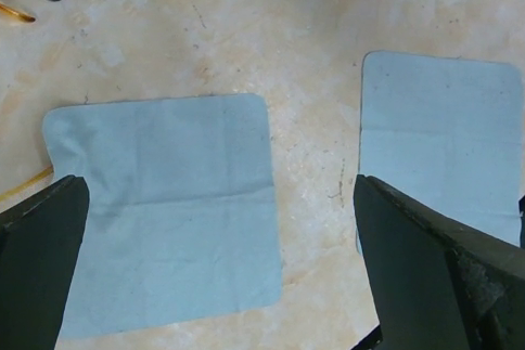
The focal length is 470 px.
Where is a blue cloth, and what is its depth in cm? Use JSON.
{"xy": [171, 155], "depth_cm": 28.4}
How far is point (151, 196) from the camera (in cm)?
28.0
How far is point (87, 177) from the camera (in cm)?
27.0
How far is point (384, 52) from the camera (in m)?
0.322
